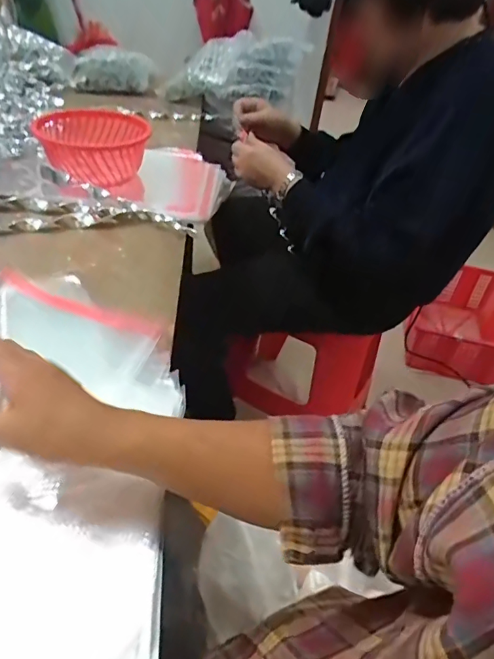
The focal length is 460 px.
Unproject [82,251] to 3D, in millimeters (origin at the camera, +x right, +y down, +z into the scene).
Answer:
(-223, -105, 627)

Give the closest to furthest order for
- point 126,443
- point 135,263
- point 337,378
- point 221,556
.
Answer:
point 126,443
point 221,556
point 135,263
point 337,378

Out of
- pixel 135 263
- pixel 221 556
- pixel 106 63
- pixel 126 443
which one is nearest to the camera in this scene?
pixel 126 443

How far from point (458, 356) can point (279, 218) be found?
96.9 cm

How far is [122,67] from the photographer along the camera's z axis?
1.225 metres

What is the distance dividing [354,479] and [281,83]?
4.074ft

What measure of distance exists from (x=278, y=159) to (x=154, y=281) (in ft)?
1.357

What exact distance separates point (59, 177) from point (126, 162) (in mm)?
112

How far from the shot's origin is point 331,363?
1054mm

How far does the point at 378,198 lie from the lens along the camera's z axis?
1.008 m

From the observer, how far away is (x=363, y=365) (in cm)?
107.1

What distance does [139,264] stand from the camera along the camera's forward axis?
0.621 metres

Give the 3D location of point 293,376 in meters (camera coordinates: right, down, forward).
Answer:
(0.146, 0.151, 1.473)

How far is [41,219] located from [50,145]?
142 mm

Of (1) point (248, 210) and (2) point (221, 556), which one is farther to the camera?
(1) point (248, 210)

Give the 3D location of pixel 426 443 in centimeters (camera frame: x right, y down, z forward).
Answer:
(10.4, 6.6, 26.9)

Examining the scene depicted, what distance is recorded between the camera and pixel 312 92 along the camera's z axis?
5.555 feet

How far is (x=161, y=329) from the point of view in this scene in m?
0.503

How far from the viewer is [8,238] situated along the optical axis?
2.080 feet

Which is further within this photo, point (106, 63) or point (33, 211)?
point (106, 63)

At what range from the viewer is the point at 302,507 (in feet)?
1.003

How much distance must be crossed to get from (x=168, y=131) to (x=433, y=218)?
645 mm

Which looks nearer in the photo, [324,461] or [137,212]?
[324,461]
